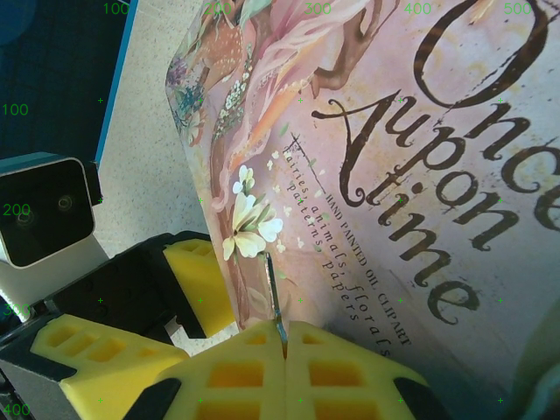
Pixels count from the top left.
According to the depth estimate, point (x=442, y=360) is 74 mm from the camera.
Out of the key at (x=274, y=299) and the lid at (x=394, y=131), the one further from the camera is the key.
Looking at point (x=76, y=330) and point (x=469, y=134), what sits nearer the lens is point (x=469, y=134).
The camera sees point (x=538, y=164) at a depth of 65 mm.
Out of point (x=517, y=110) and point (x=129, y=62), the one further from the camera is point (x=129, y=62).
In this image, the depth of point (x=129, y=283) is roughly 185 mm.
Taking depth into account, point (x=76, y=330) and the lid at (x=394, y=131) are 131 mm apart.
